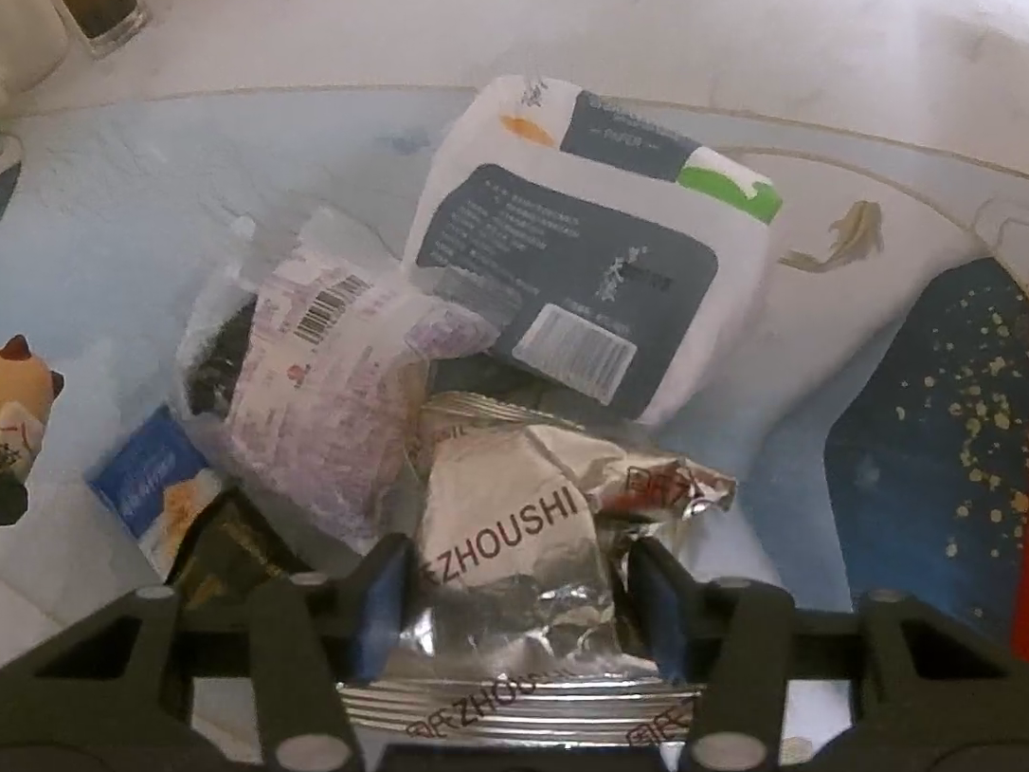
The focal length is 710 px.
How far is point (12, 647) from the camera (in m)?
0.220
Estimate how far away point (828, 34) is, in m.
0.306
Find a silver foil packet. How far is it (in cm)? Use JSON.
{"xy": [536, 505], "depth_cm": 12.7}
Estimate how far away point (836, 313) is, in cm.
23.1
